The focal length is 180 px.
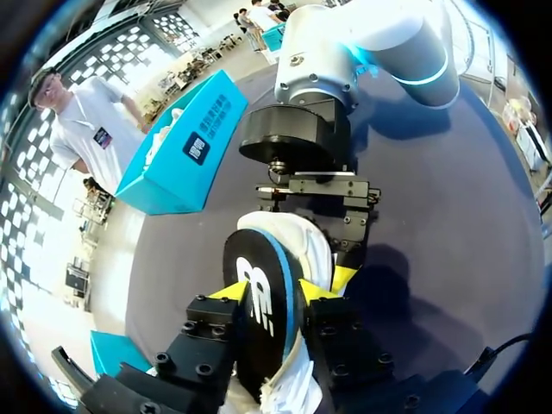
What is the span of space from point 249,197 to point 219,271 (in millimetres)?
129

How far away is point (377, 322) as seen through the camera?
0.14 m

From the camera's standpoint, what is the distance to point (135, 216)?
2.67 meters

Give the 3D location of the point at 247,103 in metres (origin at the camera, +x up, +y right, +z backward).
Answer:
(0.318, -0.079, -0.470)

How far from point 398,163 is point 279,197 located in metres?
0.17

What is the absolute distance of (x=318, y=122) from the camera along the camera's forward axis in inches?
4.28

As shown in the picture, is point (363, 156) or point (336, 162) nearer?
point (336, 162)

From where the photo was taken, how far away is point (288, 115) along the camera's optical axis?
4.09 inches

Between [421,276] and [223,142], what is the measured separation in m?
0.44

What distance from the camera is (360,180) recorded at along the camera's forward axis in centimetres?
13.2

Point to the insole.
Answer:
(260, 302)

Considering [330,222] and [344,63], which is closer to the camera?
[344,63]

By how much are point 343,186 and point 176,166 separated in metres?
0.28

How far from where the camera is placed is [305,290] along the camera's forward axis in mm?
95

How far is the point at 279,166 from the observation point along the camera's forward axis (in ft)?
0.43

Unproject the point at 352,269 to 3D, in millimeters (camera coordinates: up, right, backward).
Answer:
(-48, 64, -136)

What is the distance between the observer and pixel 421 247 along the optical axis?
149mm

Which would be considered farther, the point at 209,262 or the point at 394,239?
the point at 209,262
